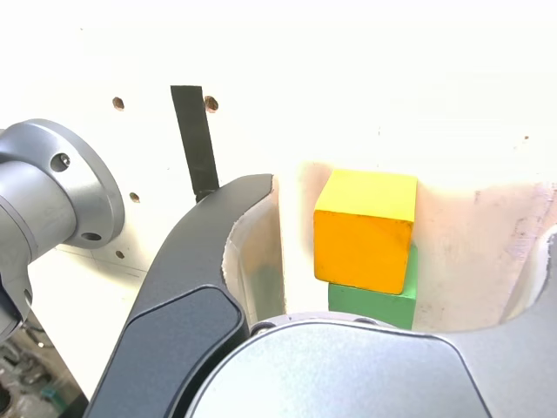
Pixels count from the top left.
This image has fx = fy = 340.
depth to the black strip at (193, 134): 19 centimetres.
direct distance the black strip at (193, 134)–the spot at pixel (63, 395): 352 centimetres.
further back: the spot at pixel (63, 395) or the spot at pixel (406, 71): The spot at pixel (63, 395).
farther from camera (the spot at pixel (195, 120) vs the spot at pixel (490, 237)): The spot at pixel (195, 120).
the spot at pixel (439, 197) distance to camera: 16 centimetres.
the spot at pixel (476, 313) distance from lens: 19 centimetres.
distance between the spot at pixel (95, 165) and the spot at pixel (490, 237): 24 centimetres.
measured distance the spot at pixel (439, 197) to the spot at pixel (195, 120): 13 centimetres.
